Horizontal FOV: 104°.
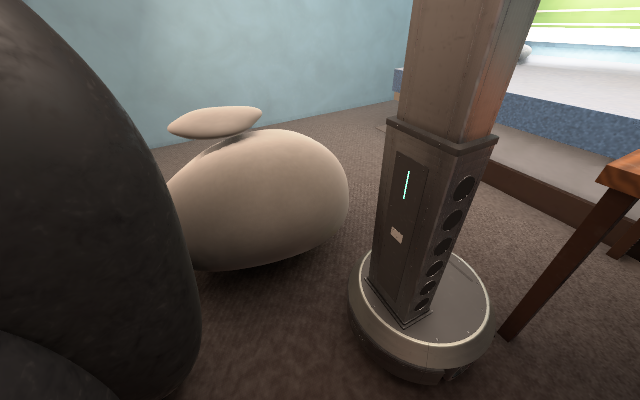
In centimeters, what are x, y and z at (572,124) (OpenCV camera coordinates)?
(139.2, -41.6, 137.9)

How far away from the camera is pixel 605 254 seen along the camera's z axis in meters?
1.363

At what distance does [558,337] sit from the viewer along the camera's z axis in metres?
1.036

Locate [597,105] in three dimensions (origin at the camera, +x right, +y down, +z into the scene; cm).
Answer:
(148.9, -50.7, 134.2)

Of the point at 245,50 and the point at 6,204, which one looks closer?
the point at 6,204

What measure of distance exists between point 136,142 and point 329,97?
3.153 meters

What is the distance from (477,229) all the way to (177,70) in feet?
9.752

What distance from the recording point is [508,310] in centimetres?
113.6

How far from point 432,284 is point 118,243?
811mm

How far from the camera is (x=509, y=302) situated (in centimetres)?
116.6

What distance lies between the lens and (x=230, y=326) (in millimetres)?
1130

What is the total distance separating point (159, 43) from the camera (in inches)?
91.81

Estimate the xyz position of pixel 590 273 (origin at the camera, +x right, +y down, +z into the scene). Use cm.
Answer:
(137.6, 37.4, 127.2)

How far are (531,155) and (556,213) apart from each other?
0.398m

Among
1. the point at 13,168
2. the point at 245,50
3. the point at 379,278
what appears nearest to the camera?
the point at 13,168

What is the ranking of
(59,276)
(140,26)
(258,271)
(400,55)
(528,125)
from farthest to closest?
(400,55) → (140,26) → (528,125) → (258,271) → (59,276)

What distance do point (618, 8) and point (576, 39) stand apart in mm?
293

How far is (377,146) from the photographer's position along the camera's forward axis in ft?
8.422

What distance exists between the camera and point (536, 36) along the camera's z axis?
2.690m

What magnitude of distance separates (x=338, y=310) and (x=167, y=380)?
0.687 meters

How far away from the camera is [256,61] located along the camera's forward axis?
2.765 meters

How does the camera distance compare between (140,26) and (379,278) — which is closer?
(379,278)

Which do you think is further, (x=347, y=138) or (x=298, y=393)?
(x=347, y=138)
